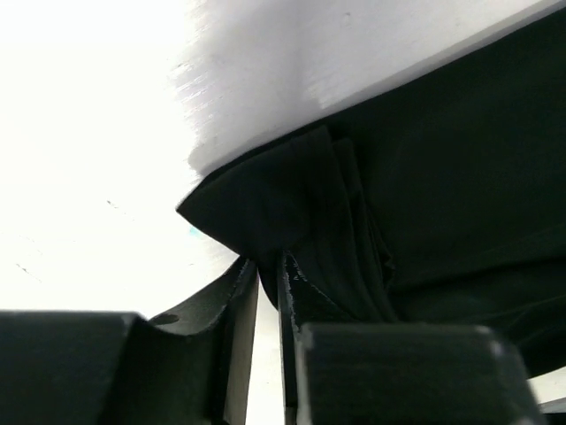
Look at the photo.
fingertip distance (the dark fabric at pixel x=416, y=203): 7.2 cm.
